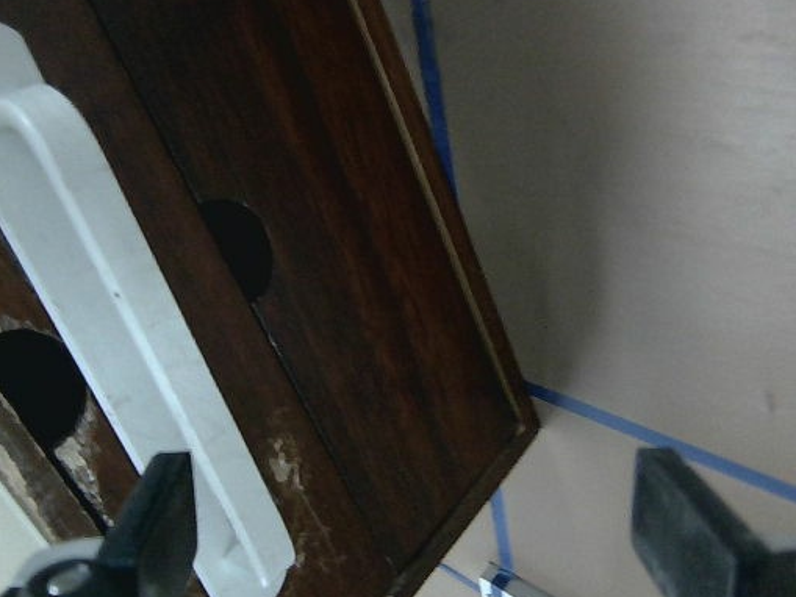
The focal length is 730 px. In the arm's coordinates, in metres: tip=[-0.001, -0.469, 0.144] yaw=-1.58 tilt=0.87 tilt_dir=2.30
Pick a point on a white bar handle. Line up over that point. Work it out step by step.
White bar handle: pixel (97, 296)
Spot straight below the gripper: (697, 157)
Offset right in the picture ≈ -0.094 m
Offset up in the picture ≈ 0.002 m
Picture right, in the arm's axes = (cos(yaw), sin(yaw)) = (cos(-1.58), sin(-1.58)) = (-0.009, -1.000)
Picture up, in the arm's axes = (-sin(yaw), cos(yaw)) = (1.000, -0.009)
Move = offset right × picture right + offset up × picture up = -0.094 × (-0.009, -1.000) + 0.002 × (1.000, -0.009) = (0.003, 0.094) m
New position = tip + move = (-0.001, -0.469) + (0.003, 0.094) = (0.002, -0.375) m
Distance to move = √(0.003² + 0.094²) = 0.094 m
Lined up already (within 0.02 m)? 0.094 ≥ 0.02, so no
